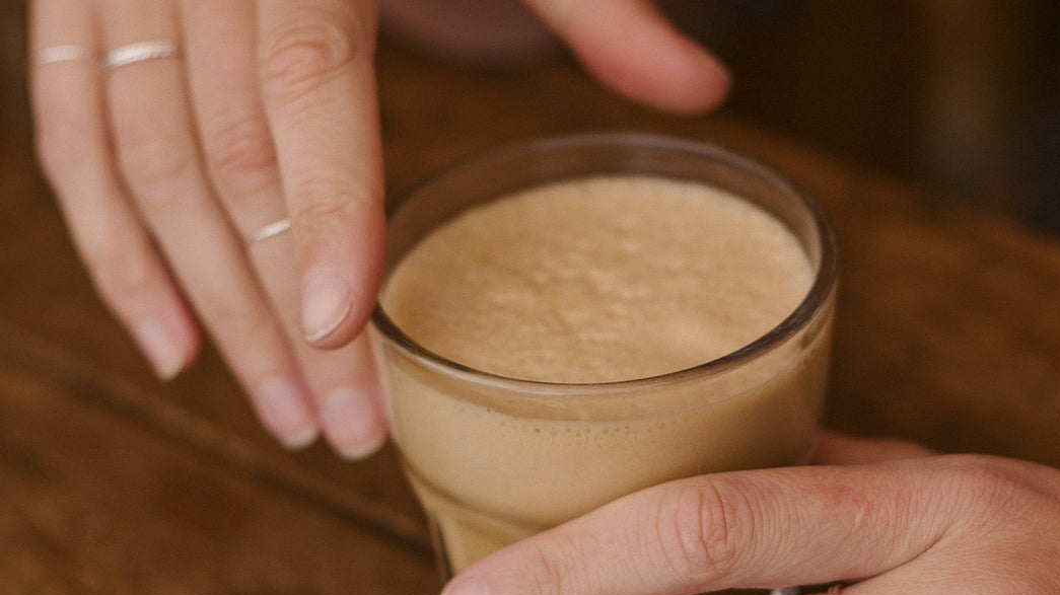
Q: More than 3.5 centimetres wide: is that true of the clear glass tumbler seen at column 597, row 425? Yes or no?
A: yes
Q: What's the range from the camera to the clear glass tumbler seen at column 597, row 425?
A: Somewhere near 0.44 metres.
